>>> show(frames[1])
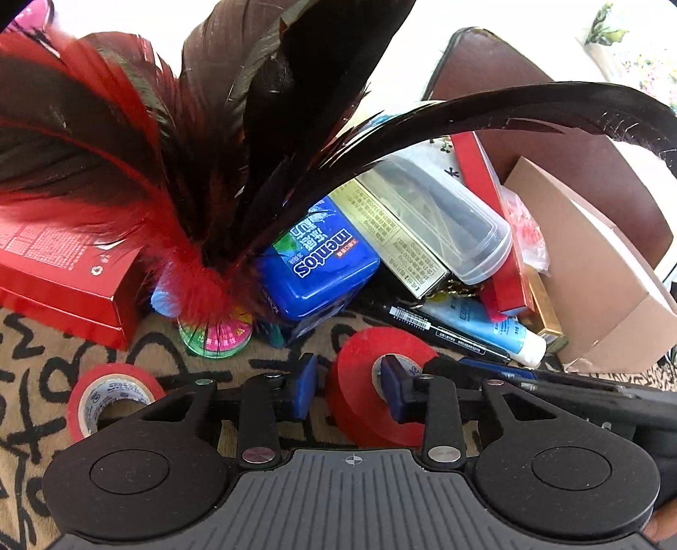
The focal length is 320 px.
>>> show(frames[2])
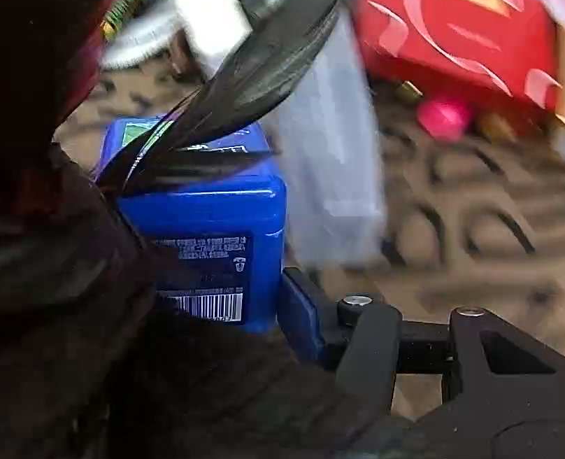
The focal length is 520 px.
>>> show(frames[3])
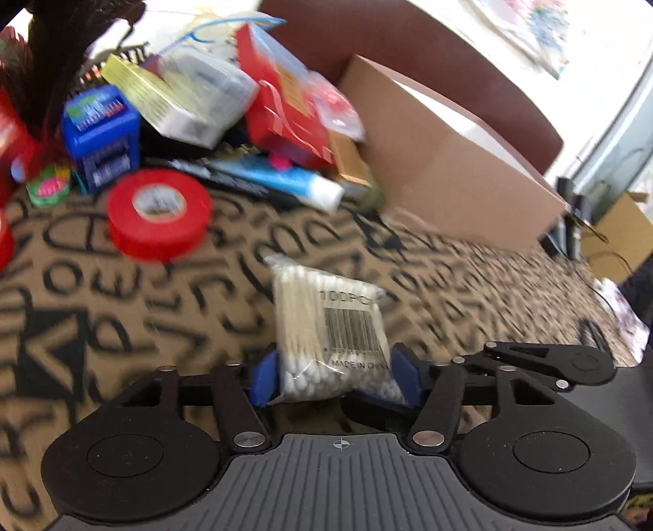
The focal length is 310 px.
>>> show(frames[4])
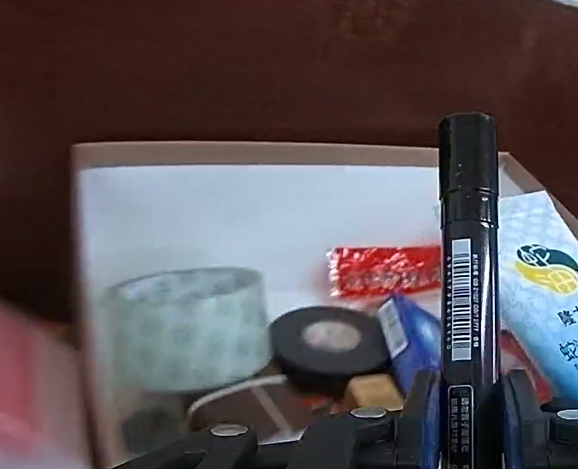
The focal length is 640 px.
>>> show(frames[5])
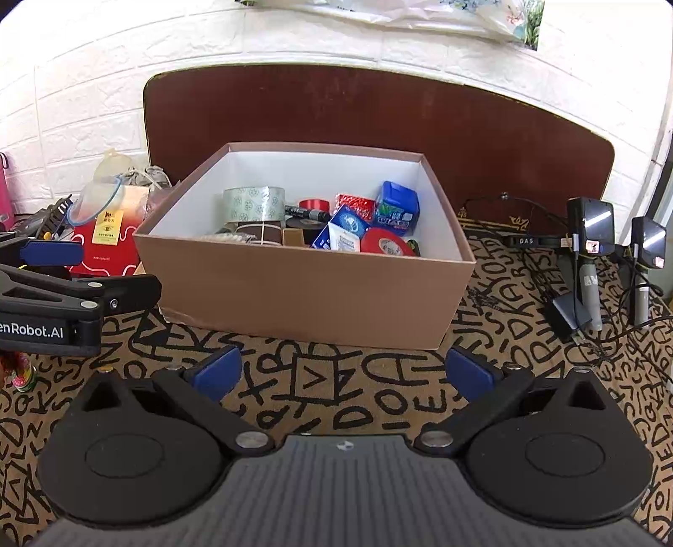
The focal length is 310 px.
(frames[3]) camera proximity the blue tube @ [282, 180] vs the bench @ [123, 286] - the bench
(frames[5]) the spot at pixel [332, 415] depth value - 9.1 inches
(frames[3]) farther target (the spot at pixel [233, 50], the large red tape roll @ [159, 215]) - the spot at pixel [233, 50]
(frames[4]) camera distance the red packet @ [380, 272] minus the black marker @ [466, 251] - 13.1 inches
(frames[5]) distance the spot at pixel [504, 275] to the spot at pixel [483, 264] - 1.3 inches
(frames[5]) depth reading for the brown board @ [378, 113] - 15.4 inches
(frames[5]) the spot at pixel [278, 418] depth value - 8.9 inches
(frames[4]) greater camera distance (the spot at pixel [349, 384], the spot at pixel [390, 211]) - the spot at pixel [390, 211]
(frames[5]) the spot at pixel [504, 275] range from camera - 15.3 inches
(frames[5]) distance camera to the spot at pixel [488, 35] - 11.3 inches
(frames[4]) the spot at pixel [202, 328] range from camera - 12.3 inches
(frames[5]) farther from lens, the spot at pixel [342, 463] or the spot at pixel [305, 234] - the spot at pixel [305, 234]
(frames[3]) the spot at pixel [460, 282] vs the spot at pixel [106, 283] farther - the spot at pixel [460, 282]
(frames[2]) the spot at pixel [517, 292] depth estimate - 7.1 inches
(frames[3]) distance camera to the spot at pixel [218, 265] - 7.1 inches
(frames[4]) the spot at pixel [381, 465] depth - 3.6 inches
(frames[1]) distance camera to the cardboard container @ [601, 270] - 8.9 inches
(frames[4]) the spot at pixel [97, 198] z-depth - 13.7 inches
